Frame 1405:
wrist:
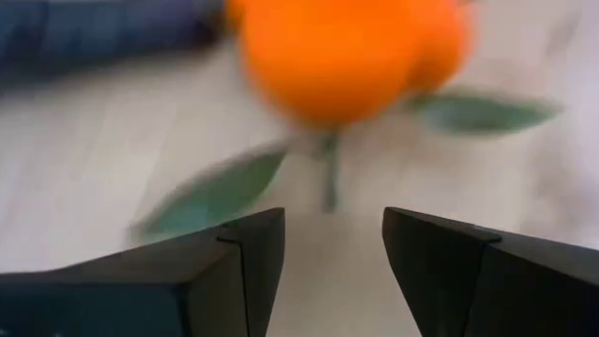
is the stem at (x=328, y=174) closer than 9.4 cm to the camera No.
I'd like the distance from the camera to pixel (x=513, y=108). 14.2 cm.
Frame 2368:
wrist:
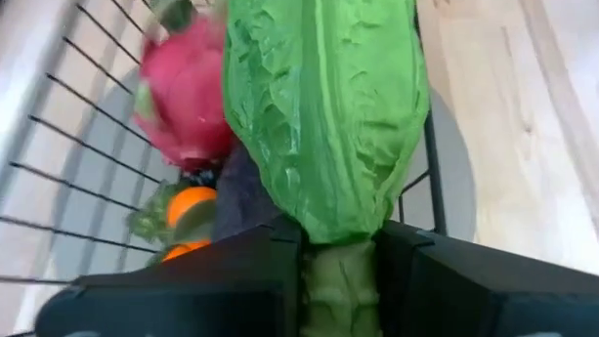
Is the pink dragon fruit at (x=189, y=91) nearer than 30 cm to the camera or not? Yes.
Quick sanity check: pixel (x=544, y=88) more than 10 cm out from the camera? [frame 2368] Yes.
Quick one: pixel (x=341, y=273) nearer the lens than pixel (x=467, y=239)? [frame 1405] No.
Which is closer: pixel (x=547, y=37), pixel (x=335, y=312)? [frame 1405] Pixel (x=335, y=312).
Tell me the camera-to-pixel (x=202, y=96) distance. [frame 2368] 21.7 cm.
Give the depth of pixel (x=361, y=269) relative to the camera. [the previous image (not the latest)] 12.3 cm.
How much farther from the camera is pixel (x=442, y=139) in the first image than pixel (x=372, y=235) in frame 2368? 5.6 cm.
